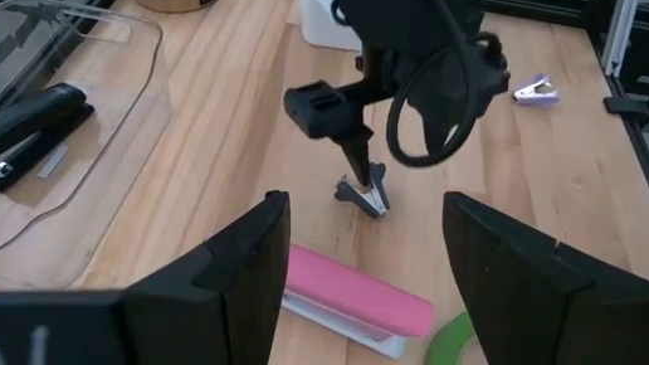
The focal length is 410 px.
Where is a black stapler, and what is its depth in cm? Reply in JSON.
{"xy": [43, 118], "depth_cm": 40.0}
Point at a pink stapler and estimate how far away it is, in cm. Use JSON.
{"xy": [364, 308], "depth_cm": 28.8}
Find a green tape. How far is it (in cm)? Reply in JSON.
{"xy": [453, 335], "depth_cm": 33.0}
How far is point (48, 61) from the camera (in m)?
0.482
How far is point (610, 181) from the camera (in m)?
0.474
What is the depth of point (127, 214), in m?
0.388
